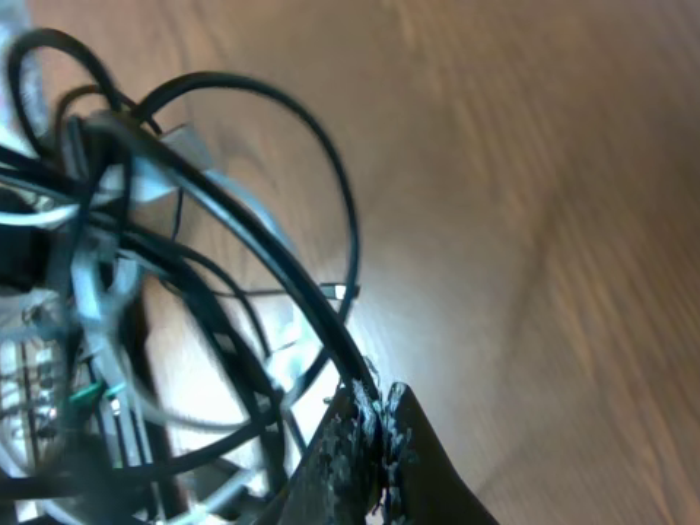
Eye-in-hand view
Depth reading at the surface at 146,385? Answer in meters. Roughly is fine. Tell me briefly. 0.50 meters, roughly.
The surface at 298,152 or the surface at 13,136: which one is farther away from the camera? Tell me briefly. Farther: the surface at 13,136
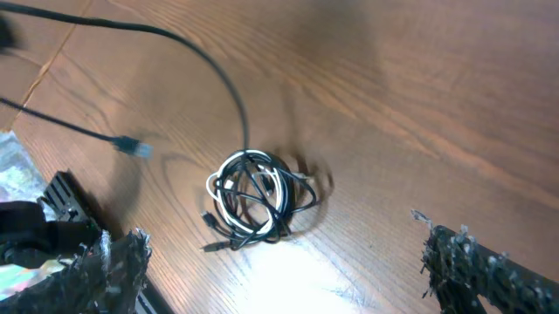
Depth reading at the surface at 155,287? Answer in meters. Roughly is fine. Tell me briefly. 0.45 meters, roughly.
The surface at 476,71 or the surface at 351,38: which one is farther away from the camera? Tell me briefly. Farther: the surface at 351,38
